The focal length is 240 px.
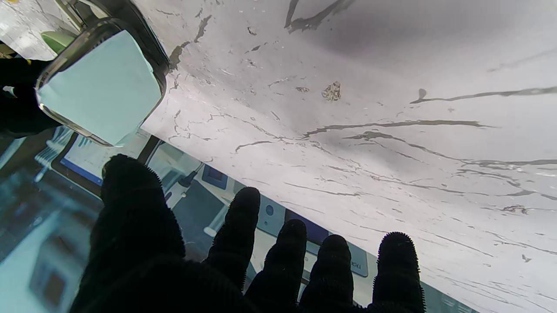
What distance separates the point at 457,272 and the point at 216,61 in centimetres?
32.9

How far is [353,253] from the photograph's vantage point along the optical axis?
63.5cm

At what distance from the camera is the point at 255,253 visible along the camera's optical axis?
0.64 meters

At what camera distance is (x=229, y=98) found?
0.19 metres

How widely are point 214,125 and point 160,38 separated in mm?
117

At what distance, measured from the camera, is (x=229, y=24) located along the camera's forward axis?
11.9cm

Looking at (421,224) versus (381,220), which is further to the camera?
(381,220)

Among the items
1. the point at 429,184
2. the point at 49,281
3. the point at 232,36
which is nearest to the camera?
the point at 232,36

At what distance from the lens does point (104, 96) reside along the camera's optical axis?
147 mm

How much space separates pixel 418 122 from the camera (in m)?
0.11

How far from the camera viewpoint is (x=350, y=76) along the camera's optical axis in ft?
0.35

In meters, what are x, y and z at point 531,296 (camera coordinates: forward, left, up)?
(0.209, -0.238, -0.120)

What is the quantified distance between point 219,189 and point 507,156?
694 millimetres

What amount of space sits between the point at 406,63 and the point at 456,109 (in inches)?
1.11

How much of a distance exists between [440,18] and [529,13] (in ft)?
0.07

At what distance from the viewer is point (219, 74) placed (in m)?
0.17

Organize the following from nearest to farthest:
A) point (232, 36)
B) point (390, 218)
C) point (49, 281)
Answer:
1. point (232, 36)
2. point (390, 218)
3. point (49, 281)

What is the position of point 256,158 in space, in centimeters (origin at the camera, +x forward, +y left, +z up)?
(29.6, 1.6, 0.7)

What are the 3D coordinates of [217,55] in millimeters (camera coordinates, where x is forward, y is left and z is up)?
(149, 33, 68)

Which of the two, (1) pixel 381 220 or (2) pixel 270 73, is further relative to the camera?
(1) pixel 381 220

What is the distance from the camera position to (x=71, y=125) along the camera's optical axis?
14.0cm

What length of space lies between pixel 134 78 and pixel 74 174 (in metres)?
0.84
